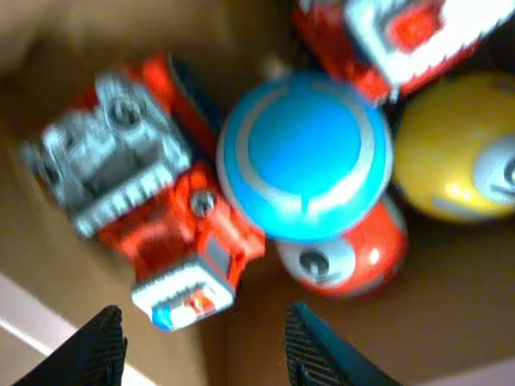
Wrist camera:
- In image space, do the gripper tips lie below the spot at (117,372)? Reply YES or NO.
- NO.
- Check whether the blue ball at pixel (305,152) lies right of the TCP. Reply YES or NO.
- YES.
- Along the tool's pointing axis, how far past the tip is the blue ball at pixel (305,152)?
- 2.7 centimeters.
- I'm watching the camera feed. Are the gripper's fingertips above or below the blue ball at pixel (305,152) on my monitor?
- Below.
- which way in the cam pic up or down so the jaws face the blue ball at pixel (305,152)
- Up.
